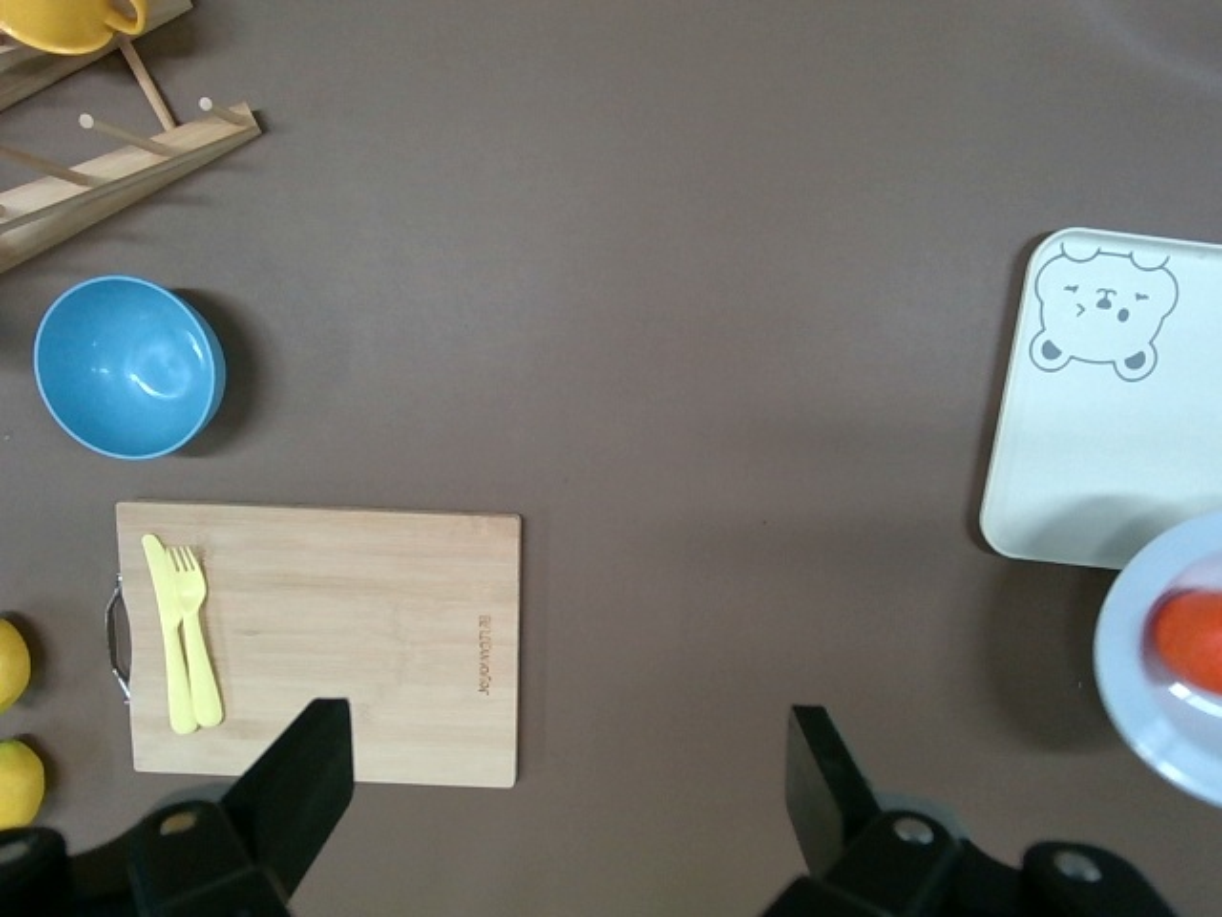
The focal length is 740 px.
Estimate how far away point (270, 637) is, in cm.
61.5
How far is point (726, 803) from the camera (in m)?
0.648
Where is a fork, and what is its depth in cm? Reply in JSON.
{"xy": [193, 635], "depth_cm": 61.0}
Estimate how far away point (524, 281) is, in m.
0.585
